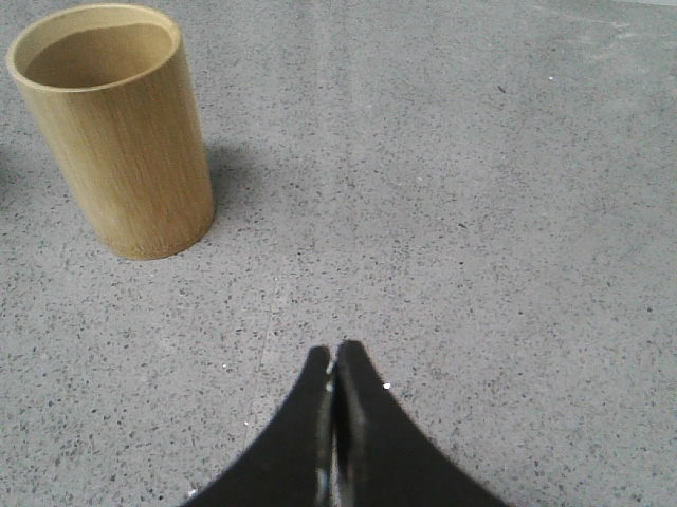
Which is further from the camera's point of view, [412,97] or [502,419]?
[412,97]

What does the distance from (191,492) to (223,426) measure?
0.109ft

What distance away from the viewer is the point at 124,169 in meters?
0.271

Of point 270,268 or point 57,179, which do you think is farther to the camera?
point 57,179

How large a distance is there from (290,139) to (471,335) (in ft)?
0.685

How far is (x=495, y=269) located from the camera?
342mm

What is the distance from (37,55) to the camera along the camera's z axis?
0.880ft

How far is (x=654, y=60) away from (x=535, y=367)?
38.3 centimetres

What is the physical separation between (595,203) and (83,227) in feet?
1.184

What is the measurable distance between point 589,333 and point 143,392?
0.259m

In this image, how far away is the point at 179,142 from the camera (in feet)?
0.924

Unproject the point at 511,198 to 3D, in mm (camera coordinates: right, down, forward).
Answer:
(130, -32, 385)

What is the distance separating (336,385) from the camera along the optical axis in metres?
0.094

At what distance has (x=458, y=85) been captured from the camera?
47.4 cm

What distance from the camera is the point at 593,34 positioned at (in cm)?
54.1

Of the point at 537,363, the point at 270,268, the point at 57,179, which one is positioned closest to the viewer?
the point at 537,363

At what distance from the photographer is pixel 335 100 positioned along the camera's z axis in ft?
1.482

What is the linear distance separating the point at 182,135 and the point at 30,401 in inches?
6.32

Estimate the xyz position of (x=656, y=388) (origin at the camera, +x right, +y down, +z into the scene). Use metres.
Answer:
(0.180, 0.082, 0.294)

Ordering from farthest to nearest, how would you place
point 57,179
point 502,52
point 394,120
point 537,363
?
point 502,52, point 394,120, point 57,179, point 537,363

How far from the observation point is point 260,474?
0.067 metres

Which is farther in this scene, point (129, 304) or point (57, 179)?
point (57, 179)

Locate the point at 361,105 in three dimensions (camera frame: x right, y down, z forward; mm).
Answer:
(22, -117, 449)
